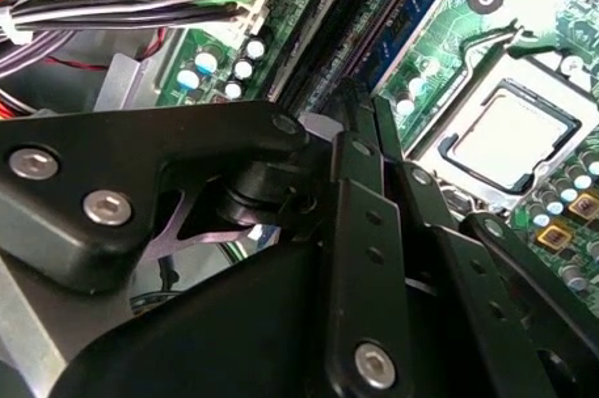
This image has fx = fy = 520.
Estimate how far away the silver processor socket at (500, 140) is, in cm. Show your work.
Physical size ≈ 5.9 cm
Edges: (469, 193), (554, 54)
Apparent size = sqrt((554 - 469)^2 + (193 - 54)^2) = 163 px
Depth = focal length * physical size / apparent size = 520 * 5.9 / 163 = 18.8 cm
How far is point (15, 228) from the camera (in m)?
0.070
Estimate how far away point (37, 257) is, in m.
0.071
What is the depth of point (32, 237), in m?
0.070
